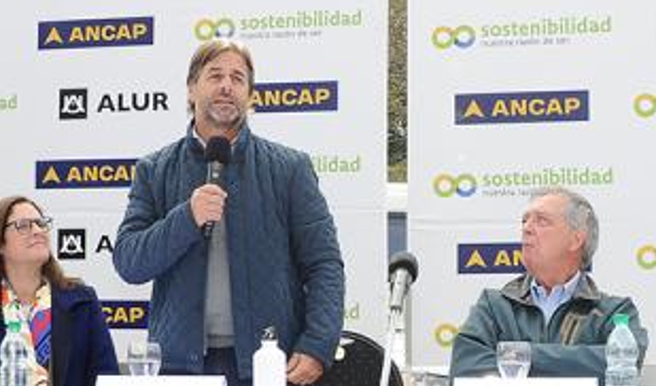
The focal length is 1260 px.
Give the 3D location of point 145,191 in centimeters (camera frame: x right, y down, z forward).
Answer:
(-51, 0, 351)

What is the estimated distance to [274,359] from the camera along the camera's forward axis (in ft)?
8.43

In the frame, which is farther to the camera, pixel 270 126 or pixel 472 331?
pixel 270 126

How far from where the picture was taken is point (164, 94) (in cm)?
525

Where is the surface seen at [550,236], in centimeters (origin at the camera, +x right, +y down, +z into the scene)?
(54, 11, 307)

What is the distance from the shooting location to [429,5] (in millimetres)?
4999

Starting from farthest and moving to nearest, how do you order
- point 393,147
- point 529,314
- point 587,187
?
point 393,147, point 587,187, point 529,314

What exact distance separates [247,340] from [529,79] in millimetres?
2073

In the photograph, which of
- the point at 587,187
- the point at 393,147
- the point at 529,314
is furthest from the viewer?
the point at 393,147

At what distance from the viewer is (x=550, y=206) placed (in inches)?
122

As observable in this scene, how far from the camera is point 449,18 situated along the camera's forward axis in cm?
498

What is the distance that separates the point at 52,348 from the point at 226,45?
945 millimetres

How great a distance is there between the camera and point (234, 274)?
3.32 meters

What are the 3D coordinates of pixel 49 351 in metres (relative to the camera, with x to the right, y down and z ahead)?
(-0.75, 0.43, 3.42)

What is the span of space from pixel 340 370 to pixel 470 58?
56.8 inches

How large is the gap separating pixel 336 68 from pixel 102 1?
3.49 ft

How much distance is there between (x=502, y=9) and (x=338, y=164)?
88cm

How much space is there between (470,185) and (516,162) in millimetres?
201

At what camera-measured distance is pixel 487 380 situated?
8.13 feet

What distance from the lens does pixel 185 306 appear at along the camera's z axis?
332 centimetres

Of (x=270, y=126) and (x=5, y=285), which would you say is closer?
(x=5, y=285)

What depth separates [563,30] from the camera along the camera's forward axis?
490 cm

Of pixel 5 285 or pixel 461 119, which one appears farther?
pixel 461 119
